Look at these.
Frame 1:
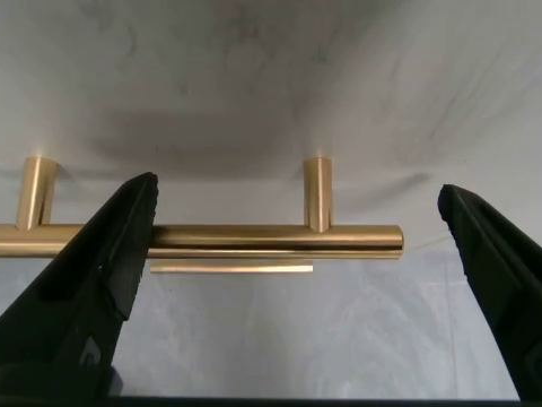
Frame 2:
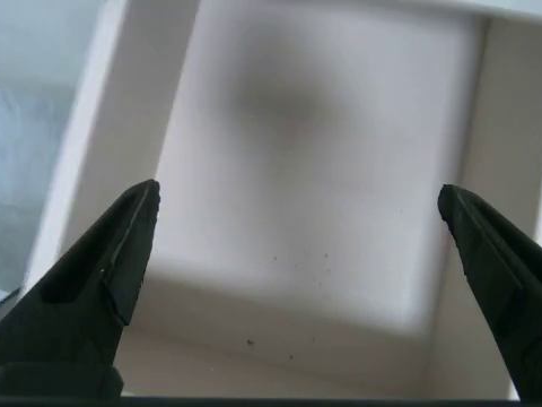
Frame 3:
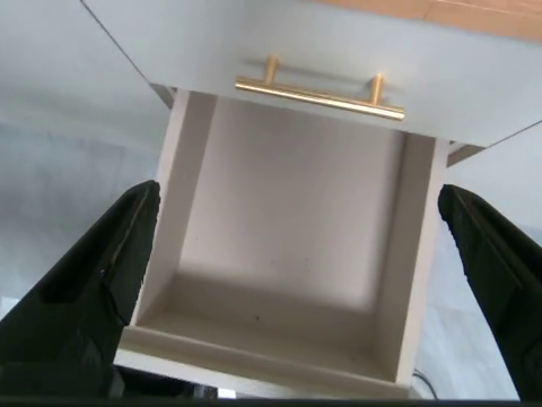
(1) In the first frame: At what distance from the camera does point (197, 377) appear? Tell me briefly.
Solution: I'd estimate 0.492 m.
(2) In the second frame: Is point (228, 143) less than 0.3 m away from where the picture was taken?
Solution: no
